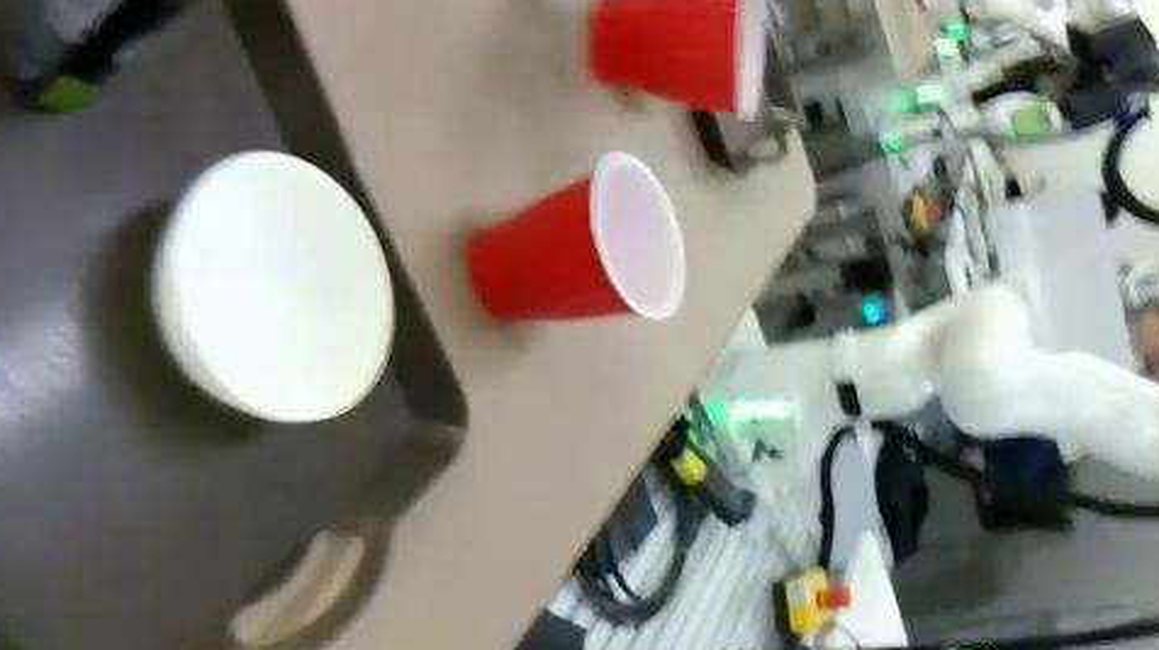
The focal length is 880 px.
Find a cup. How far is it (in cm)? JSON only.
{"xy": [595, 249], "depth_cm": 47.3}
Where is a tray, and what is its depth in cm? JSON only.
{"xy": [101, 514], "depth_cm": 29.6}
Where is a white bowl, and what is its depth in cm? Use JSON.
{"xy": [273, 310], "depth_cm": 33.6}
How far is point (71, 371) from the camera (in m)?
0.294
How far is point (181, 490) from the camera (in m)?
0.334
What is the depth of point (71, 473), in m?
0.288
